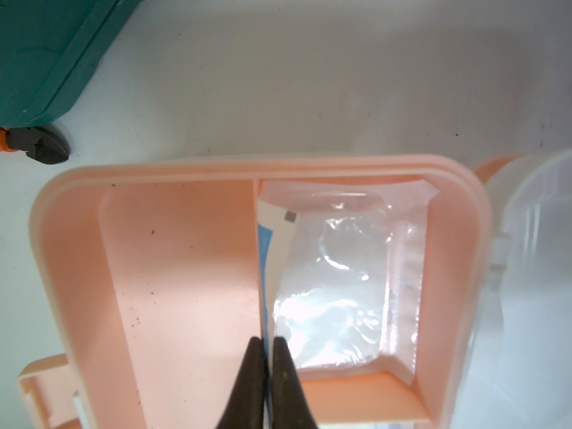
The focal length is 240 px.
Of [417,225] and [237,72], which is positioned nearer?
[417,225]

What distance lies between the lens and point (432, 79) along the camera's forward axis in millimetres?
188

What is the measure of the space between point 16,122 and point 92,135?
4.2 cm

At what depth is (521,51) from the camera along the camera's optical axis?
7.36 inches

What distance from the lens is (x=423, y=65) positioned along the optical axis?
185mm

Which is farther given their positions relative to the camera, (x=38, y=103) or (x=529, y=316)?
(x=529, y=316)

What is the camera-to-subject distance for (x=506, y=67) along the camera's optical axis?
0.19m

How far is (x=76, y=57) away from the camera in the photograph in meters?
0.15

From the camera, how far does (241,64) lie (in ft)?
0.58

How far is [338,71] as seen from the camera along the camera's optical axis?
182mm

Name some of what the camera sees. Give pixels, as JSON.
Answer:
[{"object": "gauze packet", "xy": [331, 283]}]

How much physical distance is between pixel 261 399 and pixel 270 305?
23 millimetres

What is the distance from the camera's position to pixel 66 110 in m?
0.17

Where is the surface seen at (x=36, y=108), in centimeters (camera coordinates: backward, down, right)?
(-15.1, -6.9, -17.2)

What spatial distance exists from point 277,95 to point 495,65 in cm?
16.2

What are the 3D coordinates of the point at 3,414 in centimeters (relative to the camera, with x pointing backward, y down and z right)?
(-26.0, 22.2, -33.6)

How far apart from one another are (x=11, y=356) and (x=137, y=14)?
13.63 inches

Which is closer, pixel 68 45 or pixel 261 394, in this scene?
pixel 261 394
